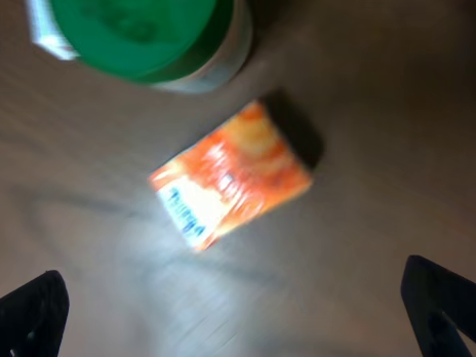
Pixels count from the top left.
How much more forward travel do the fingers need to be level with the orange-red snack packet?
approx. 8.2 cm

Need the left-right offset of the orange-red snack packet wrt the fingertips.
right by 0.7 cm

